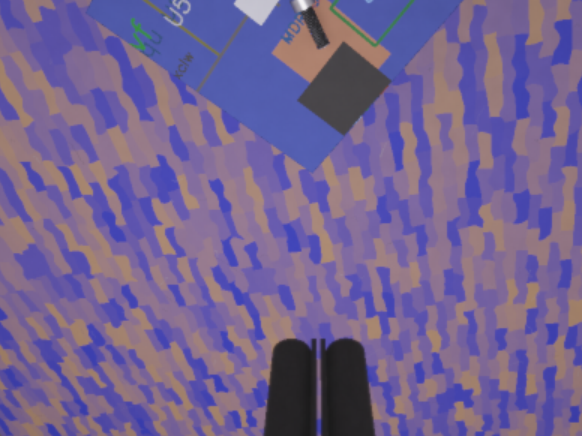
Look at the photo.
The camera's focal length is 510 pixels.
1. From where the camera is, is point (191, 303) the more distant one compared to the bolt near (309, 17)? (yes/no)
Yes.
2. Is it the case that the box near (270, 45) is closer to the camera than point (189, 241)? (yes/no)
Yes.
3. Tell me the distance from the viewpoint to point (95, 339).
49.5 cm.
